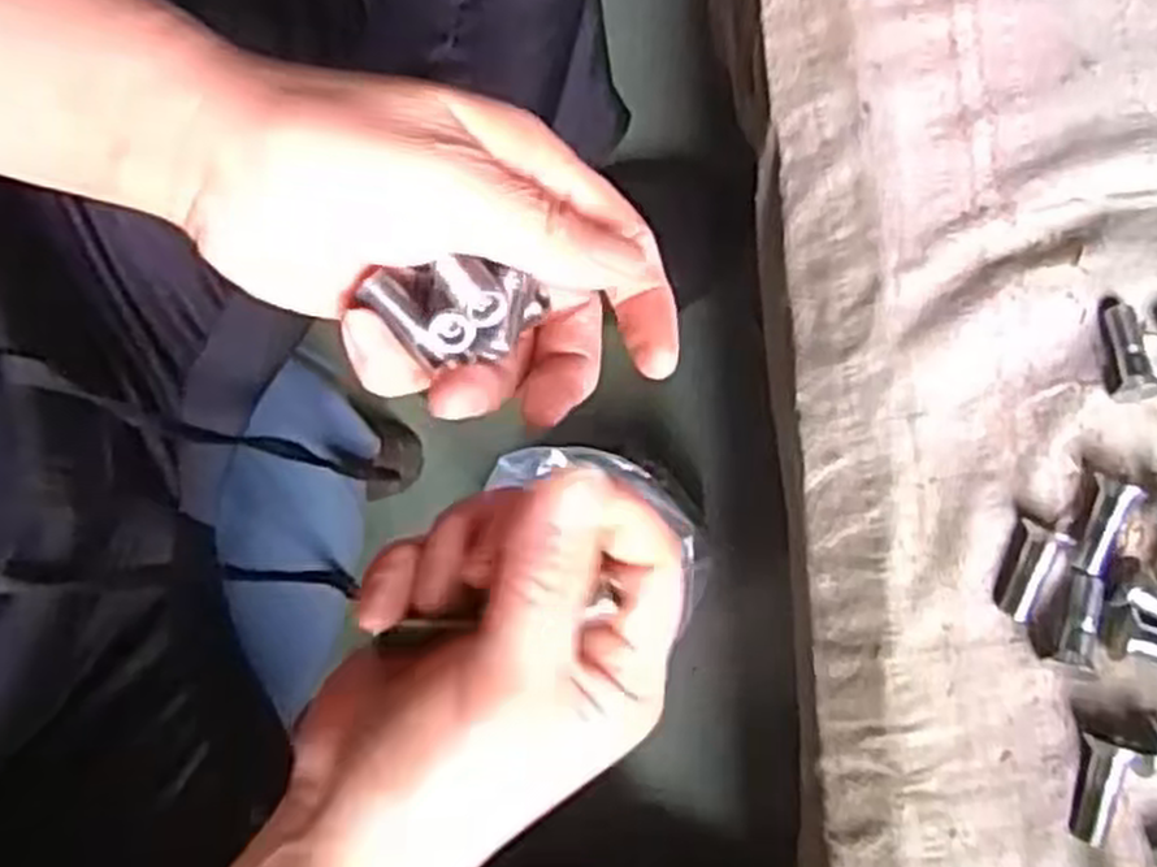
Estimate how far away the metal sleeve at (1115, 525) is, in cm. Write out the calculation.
Edges: (1123, 479), (1096, 577)
True span: about 3.7 cm
Span in the image = sqrt((1123 - 1096)^2 + (577 - 479)^2) = 102 px
Focal length: about 1010 px
Depth = focal length * true span / span in the image = 1010 * 3.7 / 102 = 36.6 cm
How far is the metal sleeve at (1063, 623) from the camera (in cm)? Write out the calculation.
Edges: (1077, 568), (1057, 664)
True span: about 3.5 cm
Span in the image = sqrt((1077 - 1057)^2 + (664 - 568)^2) = 98 px
Depth = focal length * true span / span in the image = 1010 * 3.5 / 98 = 36.1 cm
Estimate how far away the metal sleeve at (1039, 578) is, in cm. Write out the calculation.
Edges: (1056, 529), (1016, 624)
True span: about 3.7 cm
Span in the image = sqrt((1056 - 1016)^2 + (624 - 529)^2) = 103 px
Depth = focal length * true span / span in the image = 1010 * 3.7 / 103 = 36.3 cm
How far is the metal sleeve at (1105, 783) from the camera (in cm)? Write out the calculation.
Edges: (1119, 744), (1074, 838)
True span: about 3.5 cm
Span in the image = sqrt((1119 - 1074)^2 + (838 - 744)^2) = 104 px
Depth = focal length * true span / span in the image = 1010 * 3.5 / 104 = 34.0 cm
